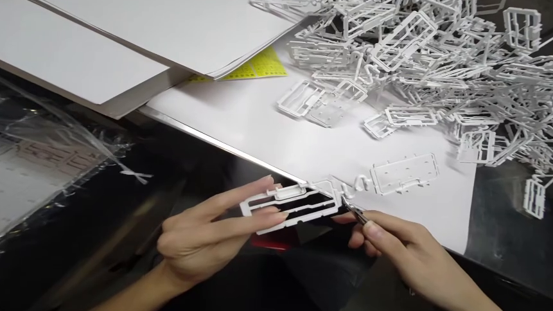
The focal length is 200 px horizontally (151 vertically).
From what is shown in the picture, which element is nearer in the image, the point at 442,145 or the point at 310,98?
the point at 310,98

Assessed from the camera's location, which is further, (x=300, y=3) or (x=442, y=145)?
(x=442, y=145)

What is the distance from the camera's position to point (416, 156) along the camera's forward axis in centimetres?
20.3

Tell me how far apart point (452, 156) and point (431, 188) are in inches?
3.92

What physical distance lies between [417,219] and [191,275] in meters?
0.280

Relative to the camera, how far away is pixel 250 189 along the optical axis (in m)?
0.187

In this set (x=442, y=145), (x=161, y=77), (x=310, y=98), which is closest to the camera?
(x=161, y=77)

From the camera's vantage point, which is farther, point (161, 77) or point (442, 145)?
point (442, 145)

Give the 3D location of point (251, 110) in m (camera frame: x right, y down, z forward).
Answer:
(-0.032, -0.082, 0.283)

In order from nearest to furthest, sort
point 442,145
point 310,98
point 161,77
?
1. point 161,77
2. point 310,98
3. point 442,145

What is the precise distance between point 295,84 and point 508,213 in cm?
47.4

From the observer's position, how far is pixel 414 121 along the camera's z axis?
289 millimetres

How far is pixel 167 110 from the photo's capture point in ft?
0.870

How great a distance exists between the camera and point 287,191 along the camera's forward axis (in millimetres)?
192

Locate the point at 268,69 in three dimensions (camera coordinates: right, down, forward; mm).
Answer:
(-12, -175, 301)

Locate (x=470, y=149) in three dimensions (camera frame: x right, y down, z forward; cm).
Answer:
(33.1, -1.1, 29.7)

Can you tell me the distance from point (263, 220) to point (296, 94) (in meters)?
0.223

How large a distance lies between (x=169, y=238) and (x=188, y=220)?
0.019 m

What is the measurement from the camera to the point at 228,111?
0.277 m

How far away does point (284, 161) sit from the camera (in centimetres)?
26.4

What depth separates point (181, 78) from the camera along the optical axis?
0.273m

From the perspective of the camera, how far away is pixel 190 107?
271mm

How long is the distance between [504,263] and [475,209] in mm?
104
